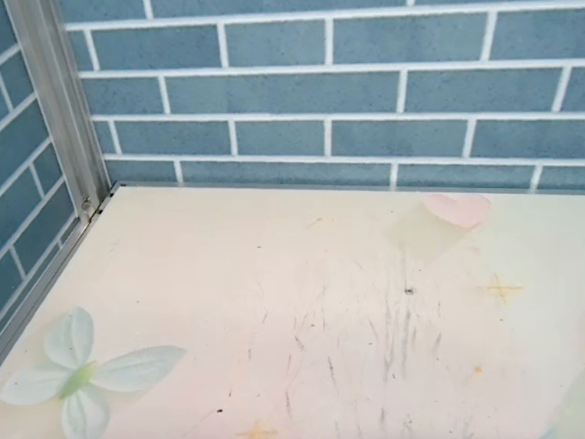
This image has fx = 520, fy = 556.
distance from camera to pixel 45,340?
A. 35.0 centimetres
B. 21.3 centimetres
A. 35.0 centimetres
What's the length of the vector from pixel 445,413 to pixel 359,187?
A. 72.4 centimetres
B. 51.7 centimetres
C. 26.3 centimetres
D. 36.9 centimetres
C. 26.3 centimetres
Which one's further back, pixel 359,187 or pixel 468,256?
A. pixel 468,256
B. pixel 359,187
B. pixel 359,187
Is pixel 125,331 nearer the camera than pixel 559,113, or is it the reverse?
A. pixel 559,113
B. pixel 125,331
B. pixel 125,331
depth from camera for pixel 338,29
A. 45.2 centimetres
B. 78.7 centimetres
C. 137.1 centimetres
A. 45.2 centimetres
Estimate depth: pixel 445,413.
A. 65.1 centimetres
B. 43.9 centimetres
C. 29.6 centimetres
C. 29.6 centimetres
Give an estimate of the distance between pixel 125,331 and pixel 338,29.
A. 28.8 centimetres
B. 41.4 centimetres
A. 28.8 centimetres
